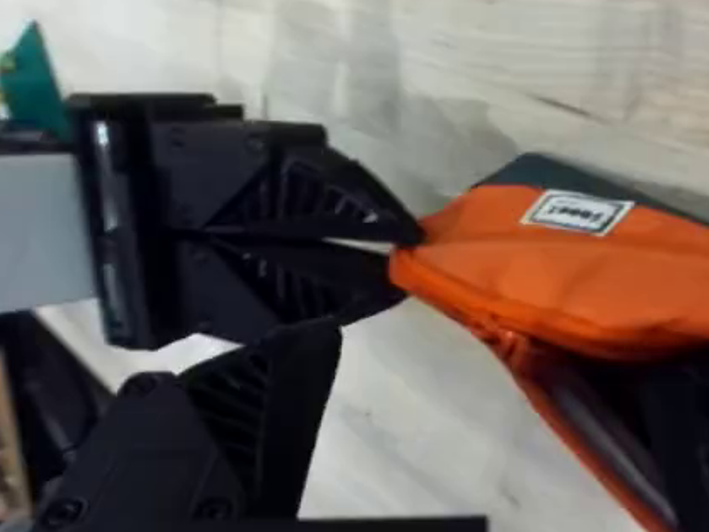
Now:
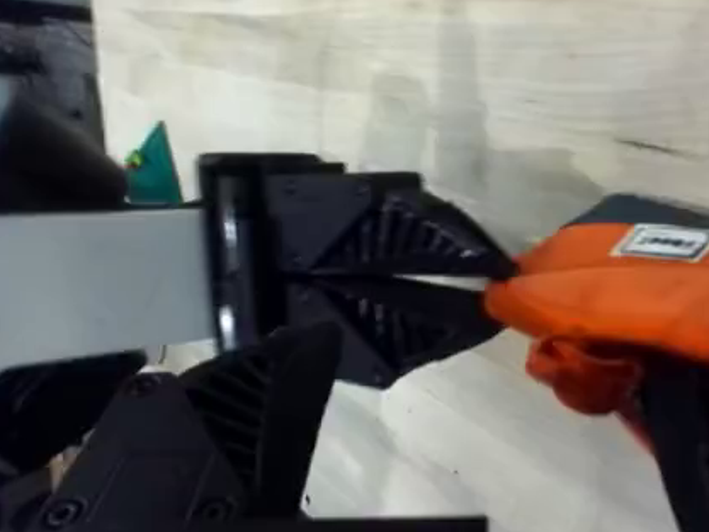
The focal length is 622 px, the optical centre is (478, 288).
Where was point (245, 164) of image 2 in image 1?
[126, 106]
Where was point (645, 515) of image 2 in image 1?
[546, 461]
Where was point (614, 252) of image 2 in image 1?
[524, 220]
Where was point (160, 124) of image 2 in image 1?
[35, 25]
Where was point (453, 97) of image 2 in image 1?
[364, 31]
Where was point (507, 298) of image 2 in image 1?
[413, 269]
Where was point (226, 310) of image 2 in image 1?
[110, 269]
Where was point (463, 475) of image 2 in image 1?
[375, 416]
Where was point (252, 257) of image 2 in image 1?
[135, 213]
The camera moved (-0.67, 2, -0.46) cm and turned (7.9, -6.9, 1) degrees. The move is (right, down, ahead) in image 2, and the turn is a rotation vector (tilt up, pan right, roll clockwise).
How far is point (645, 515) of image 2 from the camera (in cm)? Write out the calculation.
Match in image 1: (546, 461)
Lens distortion: small
Corrected for the turn = (546, 461) rotated by (-7.9, 6.9, -1) degrees = (633, 561)
Disparity in y = 561 - 515 = 46 px
Pixels from centre = 561 - 288 = 273 px
Depth = (focal length * move down - pixels from centre * move ahead) / disparity = (622 * 2 - 273 * (-0.46)) / 46 = (1244 - (-125.58)) / 46 = 1369.58 / 46 = 29.8 cm
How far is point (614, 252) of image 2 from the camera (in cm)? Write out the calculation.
Match in image 1: (524, 220)
Lens distortion: small
Corrected for the turn = (524, 220) rotated by (-7.9, 6.9, -1) degrees = (600, 304)
Disparity in y = 304 - 252 = 52 px
Pixels from centre = 304 - 288 = 16 px
Depth = (focal length * move down - pixels from centre * move ahead) / disparity = (622 * 2 - 16 * (-0.46)) / 52 = (1244 - (-7.36)) / 52 = 1251.36 / 52 = 24.1 cm
